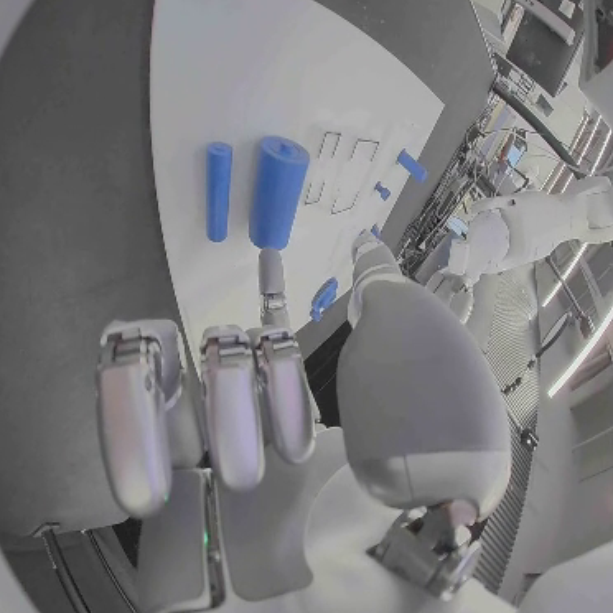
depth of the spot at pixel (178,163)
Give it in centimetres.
10.4 centimetres, roughly.
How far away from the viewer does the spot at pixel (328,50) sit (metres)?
I'd estimate 0.110 metres.
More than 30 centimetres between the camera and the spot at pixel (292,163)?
no
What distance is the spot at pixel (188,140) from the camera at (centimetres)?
Roughly 9.9 centimetres.
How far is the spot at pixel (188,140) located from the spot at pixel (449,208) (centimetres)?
I get 83.5 centimetres.
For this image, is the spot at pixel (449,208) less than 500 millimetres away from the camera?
no
